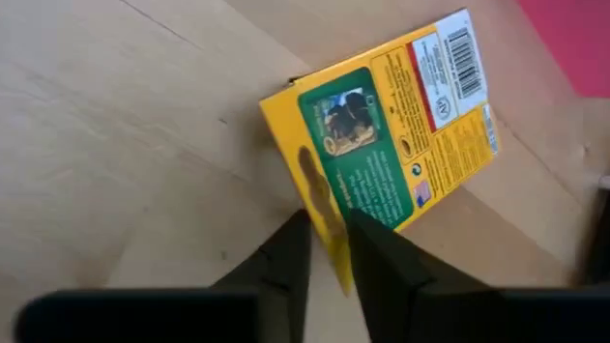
Give an estimate of the distance between point [458, 242] and the yellow-and-green crayon box at [388, 147]. In centimeters, please. Answer in JSON.
Answer: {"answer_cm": 8.4}
I'd like the distance from the camera to point [37, 287]. In centimeters, please. Answer in JSON.
Answer: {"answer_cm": 7.9}
does the yellow-and-green crayon box at [388, 147] sit further than 5.1 centimeters away from the lens
Answer in JSON.
Answer: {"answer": true}
How far off is point [458, 242] from whoever took this picture? In centimeters, please. Answer in JSON.
Answer: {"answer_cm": 16.1}
What's the camera's distance to point [62, 63]? In centimeters, please. Answer in JSON.
Answer: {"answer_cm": 7.8}
At what distance from the camera does point [310, 185] appear? In centimeters, please. Answer in JSON.
Answer: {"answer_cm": 9.6}
From this vantage point, how far off is point [270, 194]? In centimeters, please. Answer in JSON.
Answer: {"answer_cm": 10.8}
How far away from the viewer does point [121, 137] sit? In centimeters, please. Answer in JSON.
Answer: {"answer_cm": 8.5}
